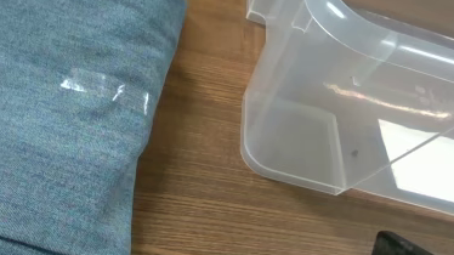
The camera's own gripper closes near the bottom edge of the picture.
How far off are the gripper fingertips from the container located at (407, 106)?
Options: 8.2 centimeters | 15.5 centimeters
15.5 centimeters
